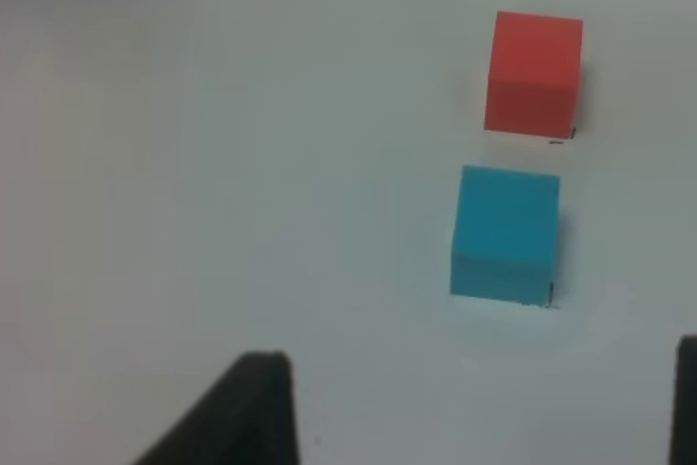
Prompt: How far across, left or right, is the blue block at (505, 241) from the jaws? A rough figure will do.
Response: 28 millimeters to the right

Prompt: Tell me the sideways distance I'd have to cover to line up with the red block at (535, 64). A rough figure will do.
Response: 47 millimeters to the right

Prompt: find the forward offset of the blue block at (505, 241) from the fingertips along the tool axis
A rough figure will do.
Response: 225 millimeters

Prompt: Is the gripper going to be short of the red block at (535, 64) even after moving 400 millimeters in the direction it points? Write 1 for yes and 0 for no.
Response: 0

